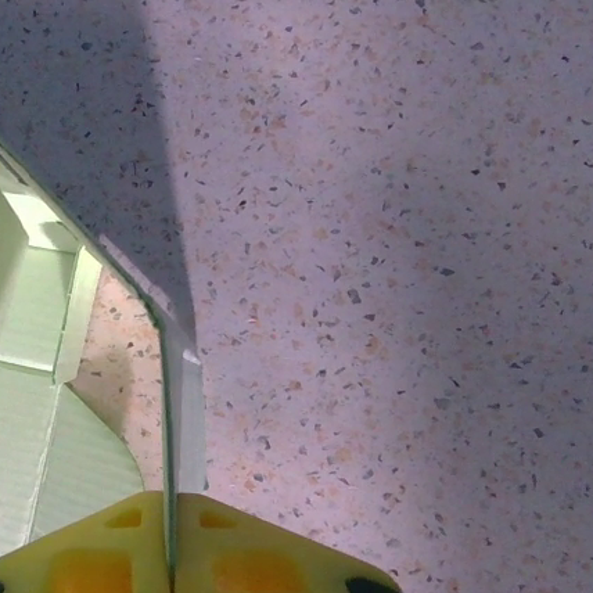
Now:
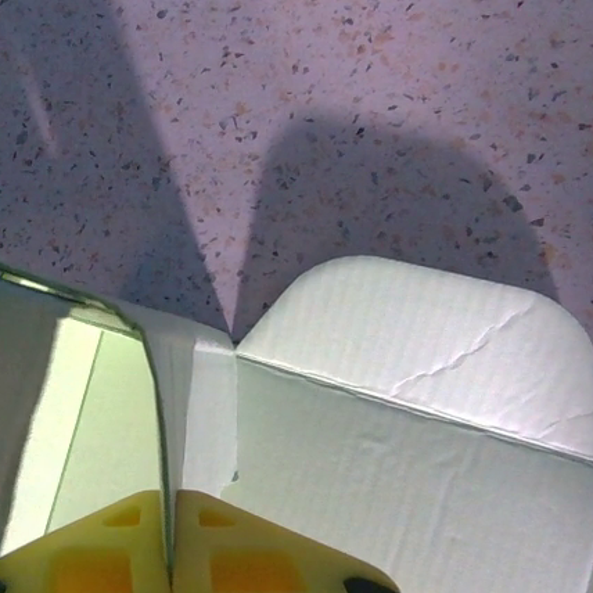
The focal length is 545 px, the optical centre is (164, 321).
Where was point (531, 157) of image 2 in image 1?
[375, 259]
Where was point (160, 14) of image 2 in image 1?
[84, 46]
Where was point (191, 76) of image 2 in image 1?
[103, 114]
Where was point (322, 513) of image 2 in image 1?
hidden
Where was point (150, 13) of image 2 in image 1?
[75, 42]
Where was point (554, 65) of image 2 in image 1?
[406, 186]
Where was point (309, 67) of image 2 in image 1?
[210, 133]
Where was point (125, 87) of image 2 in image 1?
[38, 108]
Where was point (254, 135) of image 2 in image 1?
[149, 184]
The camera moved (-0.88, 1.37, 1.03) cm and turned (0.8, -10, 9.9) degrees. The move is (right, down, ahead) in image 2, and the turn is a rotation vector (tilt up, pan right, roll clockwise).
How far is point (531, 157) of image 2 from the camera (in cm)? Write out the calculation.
Same point in image 1: (375, 259)
Lens distortion: small
Corrected for the turn = (375, 259) rotated by (-0.8, 10, -9.9) degrees = (478, 215)
Shift in y = 215 - 157 = 58 px
Pixels from centre = 215 - 321 = -106 px
Depth = (focal length * move down - pixels from centre * move ahead) / shift = (545 * 1.37 - (-106) * 1.03) / 58 = (746.65 - (-109.18)) / 58 = 855.83 / 58 = 14.8 cm
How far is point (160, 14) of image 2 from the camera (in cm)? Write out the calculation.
Same point in image 1: (84, 46)
Lens distortion: small
Corrected for the turn = (84, 46) rotated by (-0.8, 10, -9.9) degrees = (135, 69)
Shift in y = 69 - 14 = 55 px
Pixels from centre = 69 - 321 = -252 px
Depth = (focal length * move down - pixels from centre * move ahead) / shift = (545 * 1.37 - (-252) * 1.03) / 55 = (746.65 - (-259.56)) / 55 = 1006.21 / 55 = 18.3 cm
